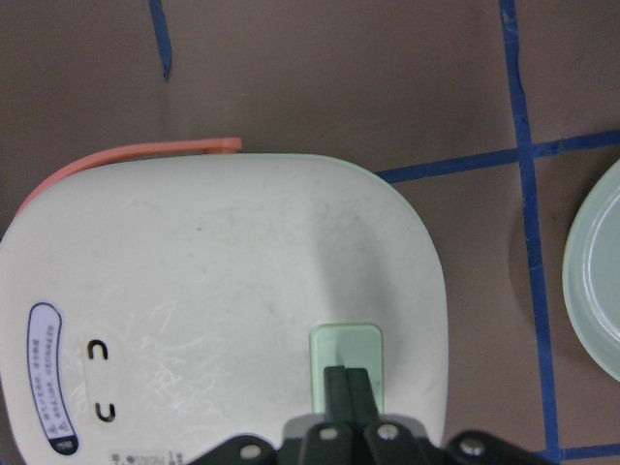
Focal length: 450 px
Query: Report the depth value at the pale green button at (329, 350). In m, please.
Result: 0.159
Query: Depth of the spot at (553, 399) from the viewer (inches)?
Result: 13.5
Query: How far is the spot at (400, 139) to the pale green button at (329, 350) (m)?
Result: 0.205
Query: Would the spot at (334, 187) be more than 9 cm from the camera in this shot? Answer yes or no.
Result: Yes
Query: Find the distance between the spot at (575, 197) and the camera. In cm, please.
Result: 31.8
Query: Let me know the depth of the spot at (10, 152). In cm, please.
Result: 35.5
